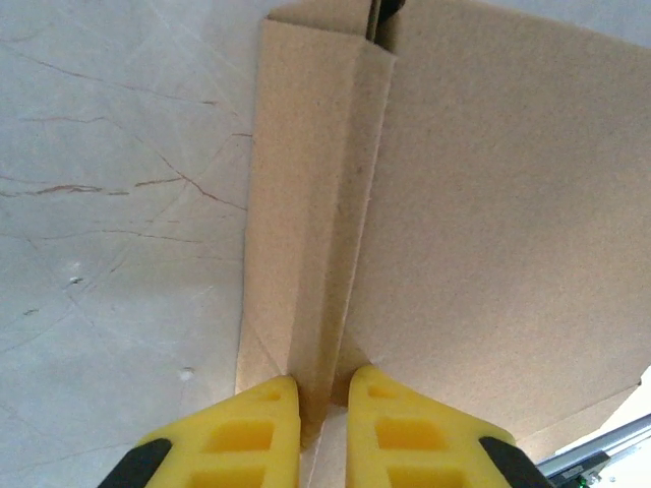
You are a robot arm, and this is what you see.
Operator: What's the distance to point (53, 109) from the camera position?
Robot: About 7.1 centimetres
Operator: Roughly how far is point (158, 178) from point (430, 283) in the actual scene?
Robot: About 6.5 centimetres
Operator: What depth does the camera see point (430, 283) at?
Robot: About 9.1 centimetres
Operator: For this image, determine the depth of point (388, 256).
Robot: About 8.0 centimetres
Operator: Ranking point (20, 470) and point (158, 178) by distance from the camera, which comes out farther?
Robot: Point (20, 470)
